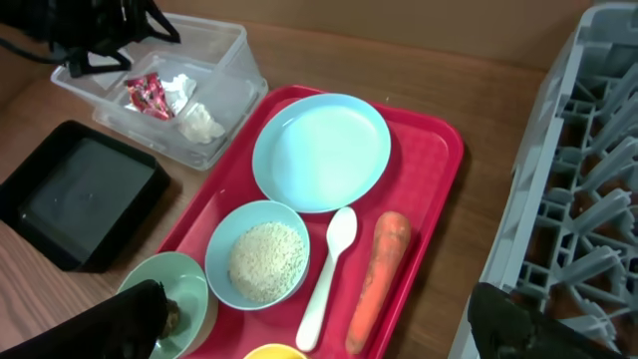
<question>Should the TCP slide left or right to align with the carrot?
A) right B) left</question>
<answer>A) right</answer>
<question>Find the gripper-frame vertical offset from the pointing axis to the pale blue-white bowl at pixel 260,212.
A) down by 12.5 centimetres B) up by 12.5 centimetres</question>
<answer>A) down by 12.5 centimetres</answer>
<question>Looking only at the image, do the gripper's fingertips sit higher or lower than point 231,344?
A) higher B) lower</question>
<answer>A) higher</answer>
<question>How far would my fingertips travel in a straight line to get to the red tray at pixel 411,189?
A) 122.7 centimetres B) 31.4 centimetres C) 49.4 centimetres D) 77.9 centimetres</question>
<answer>B) 31.4 centimetres</answer>
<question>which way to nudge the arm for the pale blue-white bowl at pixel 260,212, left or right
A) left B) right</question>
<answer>A) left</answer>
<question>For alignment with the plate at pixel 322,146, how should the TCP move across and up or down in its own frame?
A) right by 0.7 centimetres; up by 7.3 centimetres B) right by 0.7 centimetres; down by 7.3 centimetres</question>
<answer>B) right by 0.7 centimetres; down by 7.3 centimetres</answer>
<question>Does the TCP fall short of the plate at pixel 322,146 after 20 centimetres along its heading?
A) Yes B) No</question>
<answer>A) Yes</answer>
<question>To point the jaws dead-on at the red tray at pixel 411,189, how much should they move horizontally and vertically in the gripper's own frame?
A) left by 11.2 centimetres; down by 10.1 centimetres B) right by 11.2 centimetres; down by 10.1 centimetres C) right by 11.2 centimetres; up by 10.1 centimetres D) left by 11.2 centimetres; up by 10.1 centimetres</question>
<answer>B) right by 11.2 centimetres; down by 10.1 centimetres</answer>
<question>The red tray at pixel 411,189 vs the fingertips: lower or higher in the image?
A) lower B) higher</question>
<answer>B) higher</answer>
